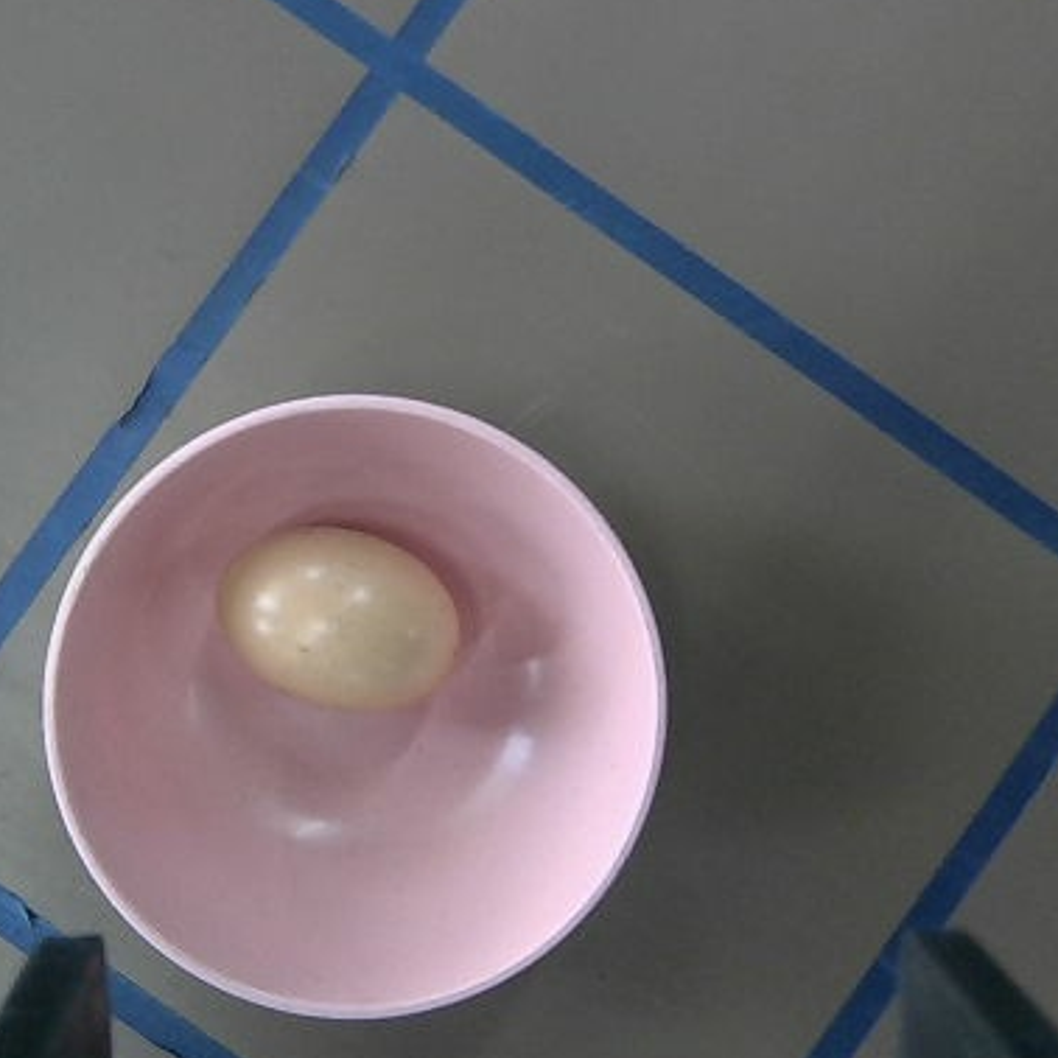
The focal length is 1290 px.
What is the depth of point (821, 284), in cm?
33.7
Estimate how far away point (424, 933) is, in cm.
30.0
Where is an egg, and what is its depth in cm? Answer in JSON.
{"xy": [340, 619], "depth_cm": 31.0}
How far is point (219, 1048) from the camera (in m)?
0.333
